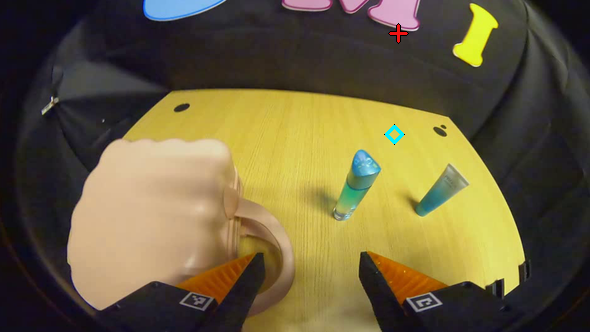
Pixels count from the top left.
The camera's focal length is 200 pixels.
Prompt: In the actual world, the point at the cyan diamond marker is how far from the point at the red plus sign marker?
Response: The Euclidean distance from the point at the cyan diamond marker to the point at the red plus sign marker measures 34.1 cm.

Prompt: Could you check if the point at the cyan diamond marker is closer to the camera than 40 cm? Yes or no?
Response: no

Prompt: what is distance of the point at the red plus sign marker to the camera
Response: The point at the red plus sign marker appears at a camera distance of 37.4 cm.

